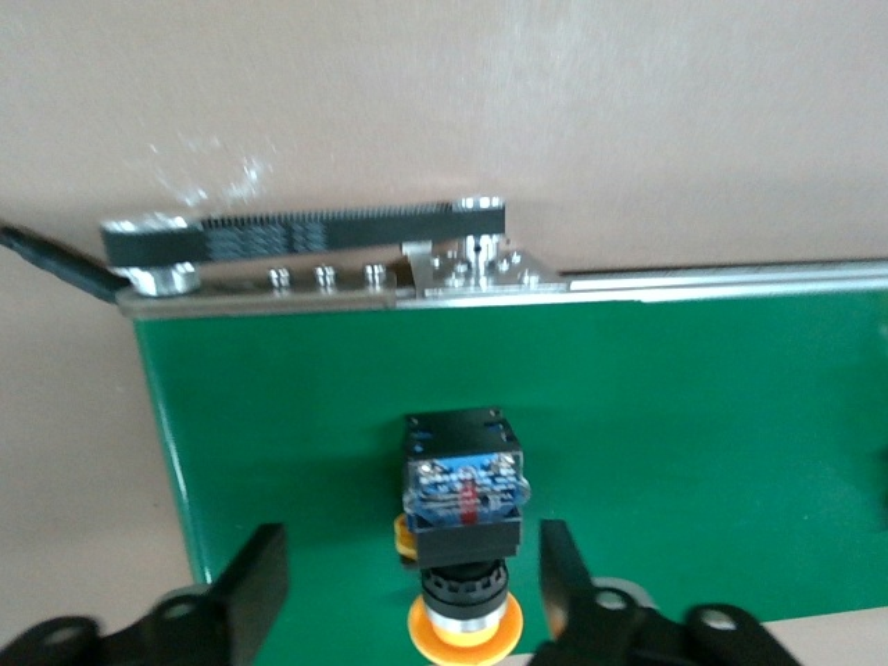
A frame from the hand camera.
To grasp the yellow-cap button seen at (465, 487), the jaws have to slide right.
